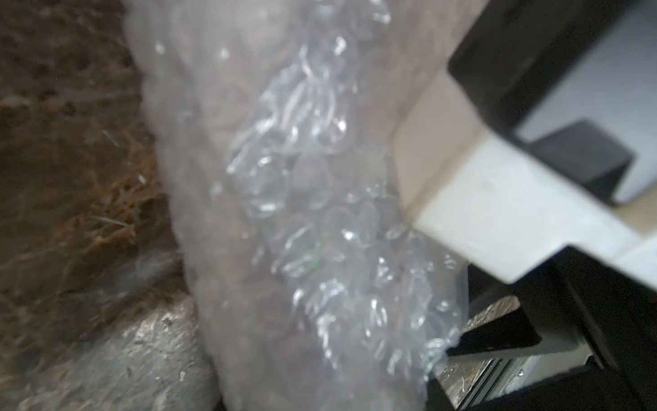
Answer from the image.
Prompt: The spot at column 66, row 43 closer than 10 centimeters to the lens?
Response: yes

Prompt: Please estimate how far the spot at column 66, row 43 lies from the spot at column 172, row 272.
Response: 63 millimeters

